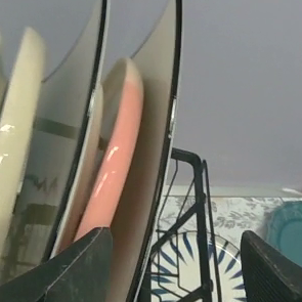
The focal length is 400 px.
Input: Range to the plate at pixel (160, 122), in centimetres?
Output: 21.1 cm.
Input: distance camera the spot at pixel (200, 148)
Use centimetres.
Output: 65.6 cm.
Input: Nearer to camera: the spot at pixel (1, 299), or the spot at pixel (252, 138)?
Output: The spot at pixel (1, 299).
